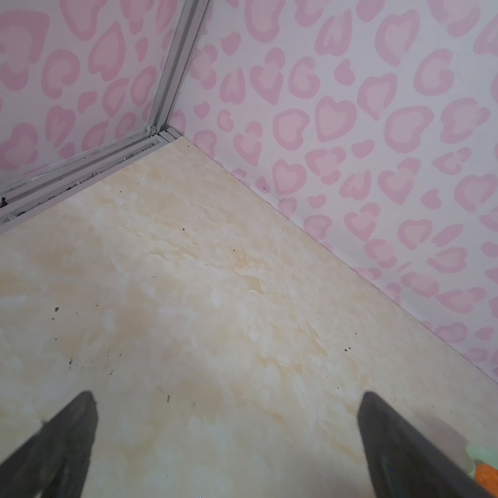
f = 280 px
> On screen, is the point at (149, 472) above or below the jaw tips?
Below
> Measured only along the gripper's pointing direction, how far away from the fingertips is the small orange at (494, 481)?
11.2 centimeters
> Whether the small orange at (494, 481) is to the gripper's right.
Yep
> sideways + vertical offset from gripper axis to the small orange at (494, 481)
31.6 centimeters right and 28.8 centimeters down
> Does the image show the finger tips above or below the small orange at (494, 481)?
Above
